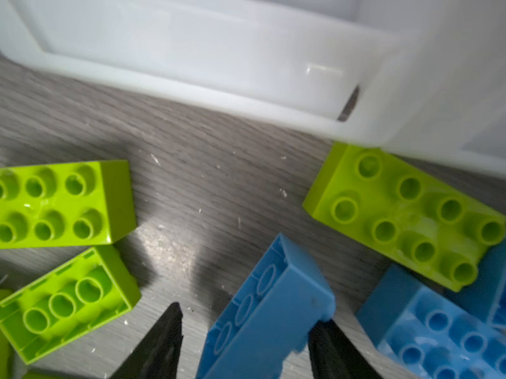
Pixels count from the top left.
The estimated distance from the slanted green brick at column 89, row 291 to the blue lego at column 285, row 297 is 9.3 cm.
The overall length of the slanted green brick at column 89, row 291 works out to 6.5 cm.
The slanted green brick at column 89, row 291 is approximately 3.2 cm in width.
